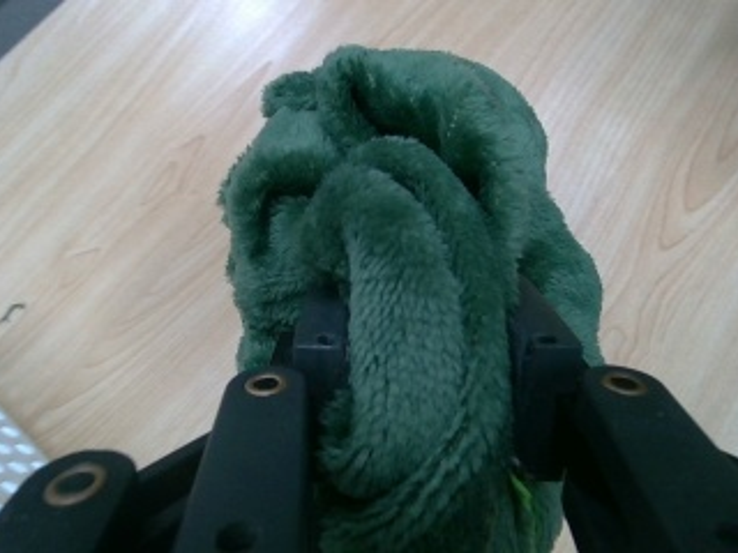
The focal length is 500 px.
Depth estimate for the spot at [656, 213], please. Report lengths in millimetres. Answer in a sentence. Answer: In camera coordinates, the spot at [656, 213] has a depth of 278 millimetres.
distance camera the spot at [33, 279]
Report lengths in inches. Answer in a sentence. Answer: The z-distance from the camera to the spot at [33, 279] is 12.1 inches.
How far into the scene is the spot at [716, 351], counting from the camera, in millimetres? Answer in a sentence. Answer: Along the camera's viewing axis, the spot at [716, 351] is 251 millimetres out.
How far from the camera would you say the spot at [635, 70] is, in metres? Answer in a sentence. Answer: The z-distance from the camera to the spot at [635, 70] is 0.311 metres.
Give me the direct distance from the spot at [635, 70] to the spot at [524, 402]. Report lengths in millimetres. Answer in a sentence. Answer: Measured point to point, the spot at [635, 70] and the spot at [524, 402] are 315 millimetres apart.
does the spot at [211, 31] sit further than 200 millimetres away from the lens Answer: Yes
